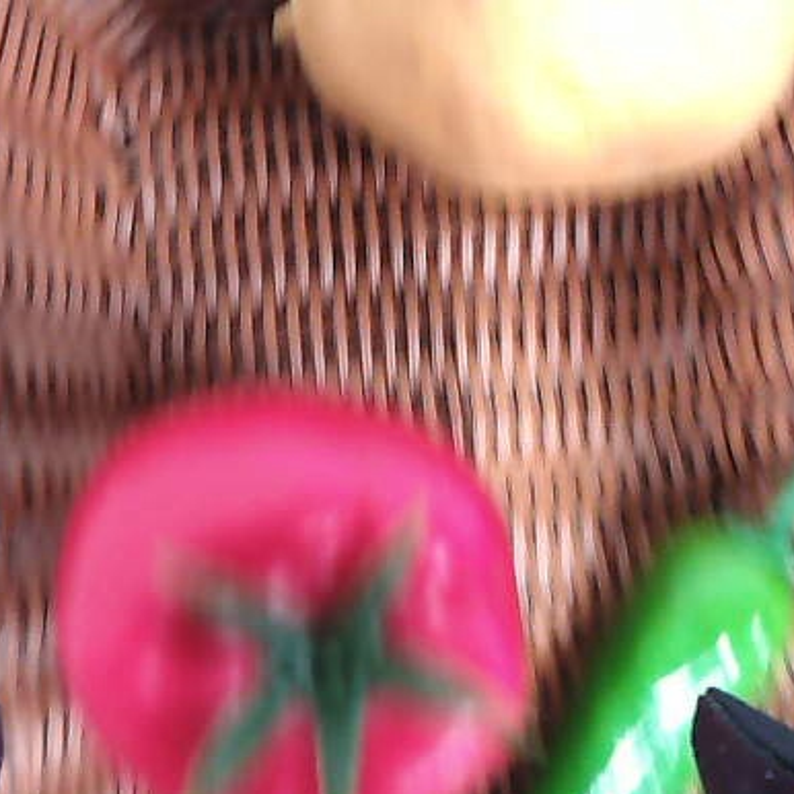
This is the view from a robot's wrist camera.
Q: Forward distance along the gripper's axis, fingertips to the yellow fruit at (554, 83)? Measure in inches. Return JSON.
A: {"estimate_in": 2.6}
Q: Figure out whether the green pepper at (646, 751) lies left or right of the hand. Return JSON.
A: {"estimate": "right"}
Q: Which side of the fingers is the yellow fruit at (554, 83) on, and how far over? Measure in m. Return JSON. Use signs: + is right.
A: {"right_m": 0.033}
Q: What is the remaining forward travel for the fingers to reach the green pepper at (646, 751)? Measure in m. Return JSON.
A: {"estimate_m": 0.051}
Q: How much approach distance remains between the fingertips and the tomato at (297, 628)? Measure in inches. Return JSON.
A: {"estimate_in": 0.9}
